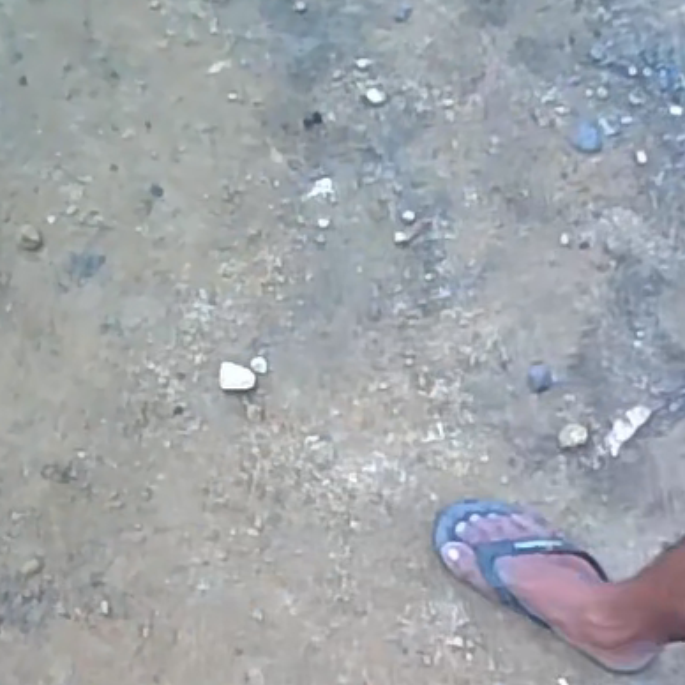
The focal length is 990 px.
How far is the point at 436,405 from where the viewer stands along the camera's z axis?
1.224 metres

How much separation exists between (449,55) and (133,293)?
591 millimetres

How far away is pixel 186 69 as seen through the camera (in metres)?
1.416

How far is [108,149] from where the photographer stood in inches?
52.76

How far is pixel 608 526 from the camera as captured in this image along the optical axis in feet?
3.858

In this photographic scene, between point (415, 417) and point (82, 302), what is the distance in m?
0.441

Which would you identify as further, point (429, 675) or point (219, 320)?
point (219, 320)

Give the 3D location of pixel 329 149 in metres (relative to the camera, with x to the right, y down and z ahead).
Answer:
(-0.021, -0.267, 1.384)

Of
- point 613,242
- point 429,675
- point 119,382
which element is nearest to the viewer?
point 429,675

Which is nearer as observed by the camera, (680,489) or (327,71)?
(680,489)

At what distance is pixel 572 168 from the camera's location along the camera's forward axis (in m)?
1.408

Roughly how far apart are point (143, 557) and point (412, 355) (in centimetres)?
41.5

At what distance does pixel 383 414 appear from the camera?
1212 millimetres

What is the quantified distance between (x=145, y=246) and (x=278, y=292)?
185mm

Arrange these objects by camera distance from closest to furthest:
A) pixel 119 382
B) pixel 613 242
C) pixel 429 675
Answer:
pixel 429 675, pixel 119 382, pixel 613 242

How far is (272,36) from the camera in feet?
4.734

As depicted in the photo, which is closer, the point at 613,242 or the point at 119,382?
the point at 119,382

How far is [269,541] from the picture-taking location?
112.6cm

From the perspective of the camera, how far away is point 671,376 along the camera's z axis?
1.275 m

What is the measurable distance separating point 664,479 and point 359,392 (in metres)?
0.372

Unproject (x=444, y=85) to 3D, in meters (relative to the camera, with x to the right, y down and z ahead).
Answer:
(0.141, -0.366, 1.446)

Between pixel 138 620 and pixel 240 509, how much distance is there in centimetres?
17.1

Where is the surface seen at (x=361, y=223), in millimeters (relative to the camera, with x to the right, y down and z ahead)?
(22, -158, 1333)
